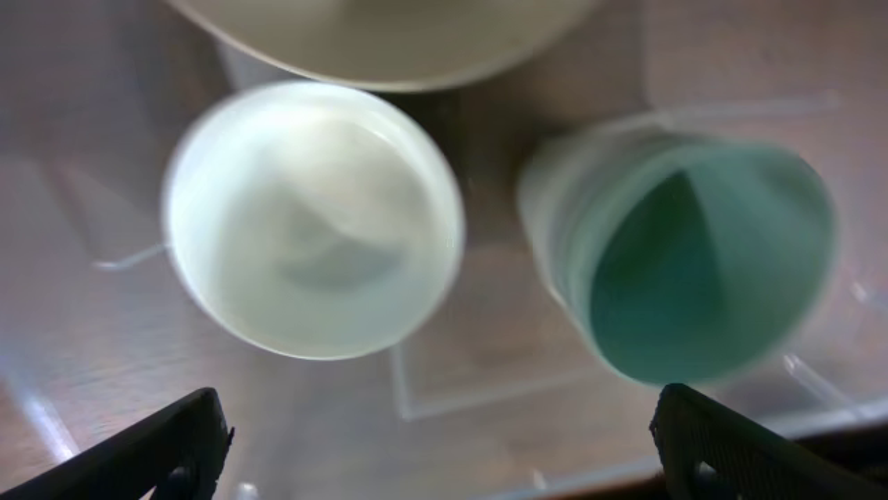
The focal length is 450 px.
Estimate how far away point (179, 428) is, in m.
0.08
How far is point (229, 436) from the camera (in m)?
0.29
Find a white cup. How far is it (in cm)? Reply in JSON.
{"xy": [315, 224], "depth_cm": 21.9}
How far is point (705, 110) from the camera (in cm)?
24.5
